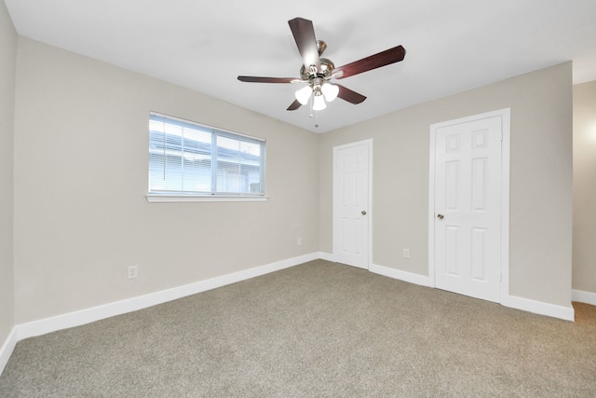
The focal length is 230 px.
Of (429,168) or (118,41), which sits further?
(429,168)

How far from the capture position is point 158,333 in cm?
189

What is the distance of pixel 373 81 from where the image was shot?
2.45 m

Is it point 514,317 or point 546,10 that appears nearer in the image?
point 546,10

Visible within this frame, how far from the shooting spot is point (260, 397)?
4.19 ft

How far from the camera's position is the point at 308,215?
4.09 m

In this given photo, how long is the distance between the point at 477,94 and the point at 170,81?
3.39 m

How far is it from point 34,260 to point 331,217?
353 centimetres

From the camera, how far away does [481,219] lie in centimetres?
254

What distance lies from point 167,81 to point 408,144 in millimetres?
3035

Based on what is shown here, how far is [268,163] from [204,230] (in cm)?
133

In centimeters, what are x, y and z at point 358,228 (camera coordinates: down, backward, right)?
(48, -369, 98)

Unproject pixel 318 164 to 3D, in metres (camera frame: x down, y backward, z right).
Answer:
(-0.64, -4.27, 0.39)

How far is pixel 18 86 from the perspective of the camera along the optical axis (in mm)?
1769

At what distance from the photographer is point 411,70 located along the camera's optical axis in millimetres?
2242

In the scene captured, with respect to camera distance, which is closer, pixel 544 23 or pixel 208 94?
pixel 544 23

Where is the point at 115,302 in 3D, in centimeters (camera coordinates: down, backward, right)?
(97, -217, -172)

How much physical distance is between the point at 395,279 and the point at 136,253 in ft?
10.3

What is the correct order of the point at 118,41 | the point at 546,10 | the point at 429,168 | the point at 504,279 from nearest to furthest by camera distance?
the point at 546,10
the point at 118,41
the point at 504,279
the point at 429,168

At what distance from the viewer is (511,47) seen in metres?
1.90

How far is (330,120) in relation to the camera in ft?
11.8

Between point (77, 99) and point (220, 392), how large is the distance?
256 centimetres

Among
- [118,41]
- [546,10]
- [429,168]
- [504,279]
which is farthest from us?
[429,168]
